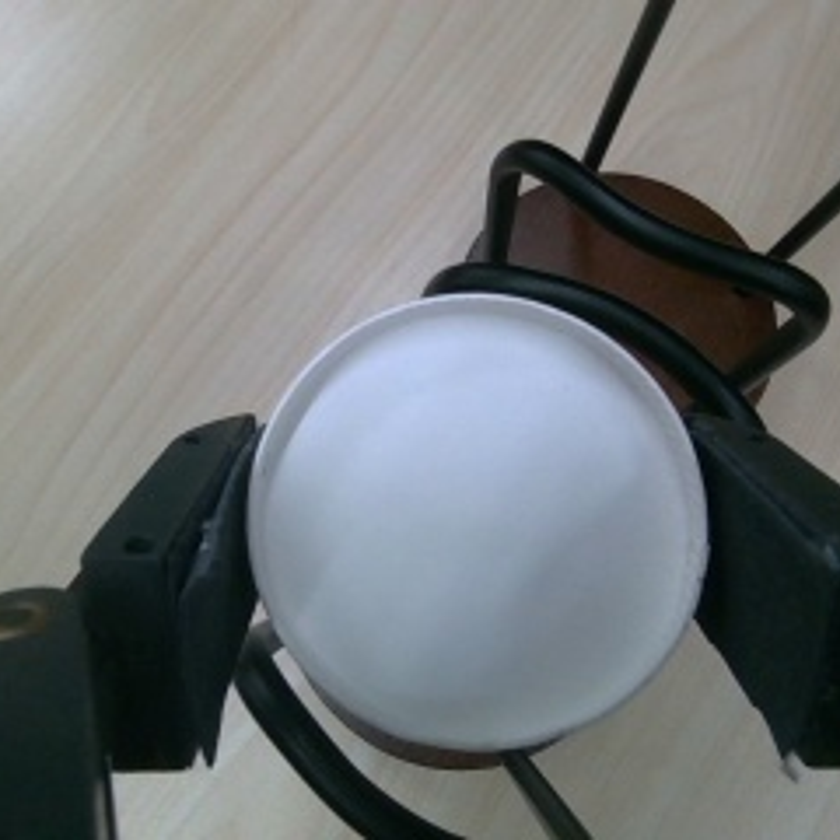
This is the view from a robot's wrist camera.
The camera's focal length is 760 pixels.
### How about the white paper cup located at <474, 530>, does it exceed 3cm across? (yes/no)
Yes.

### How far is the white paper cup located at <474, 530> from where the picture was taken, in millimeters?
Looks like 85mm.

